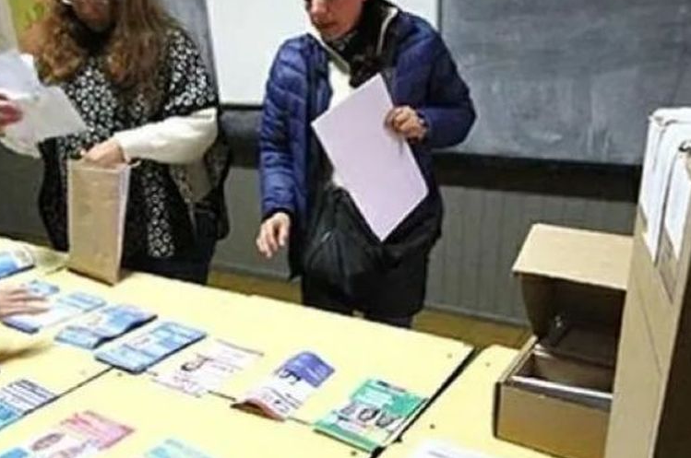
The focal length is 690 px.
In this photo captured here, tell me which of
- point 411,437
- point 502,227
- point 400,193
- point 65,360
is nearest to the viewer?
point 411,437

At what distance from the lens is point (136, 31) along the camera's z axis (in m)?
1.55

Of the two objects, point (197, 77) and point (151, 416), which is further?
point (197, 77)

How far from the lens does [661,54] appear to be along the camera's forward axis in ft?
7.47

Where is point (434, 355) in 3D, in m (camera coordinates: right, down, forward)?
(0.14, 0.21, 1.18)

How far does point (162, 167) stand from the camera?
5.30 ft

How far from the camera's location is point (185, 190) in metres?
1.66

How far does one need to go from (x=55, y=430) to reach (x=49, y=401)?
9 centimetres

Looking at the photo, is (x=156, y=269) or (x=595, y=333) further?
(x=156, y=269)

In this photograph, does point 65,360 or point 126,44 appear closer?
point 65,360

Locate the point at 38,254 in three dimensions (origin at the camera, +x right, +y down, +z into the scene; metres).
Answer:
(-0.77, 0.06, 1.66)

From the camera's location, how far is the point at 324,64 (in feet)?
4.99

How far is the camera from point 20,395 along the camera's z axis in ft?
3.40

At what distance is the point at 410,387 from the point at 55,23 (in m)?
1.18

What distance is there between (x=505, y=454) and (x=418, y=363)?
0.26 metres

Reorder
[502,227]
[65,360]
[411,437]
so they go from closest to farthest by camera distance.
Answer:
[411,437]
[65,360]
[502,227]

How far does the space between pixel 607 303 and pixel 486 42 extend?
1649 millimetres

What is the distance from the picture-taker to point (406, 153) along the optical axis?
147cm

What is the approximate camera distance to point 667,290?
1.66 feet

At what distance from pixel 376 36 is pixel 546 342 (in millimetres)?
766

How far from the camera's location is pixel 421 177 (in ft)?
4.97

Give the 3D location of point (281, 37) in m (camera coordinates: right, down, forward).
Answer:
(-0.27, -0.76, 2.85)

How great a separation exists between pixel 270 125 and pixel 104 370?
71 centimetres
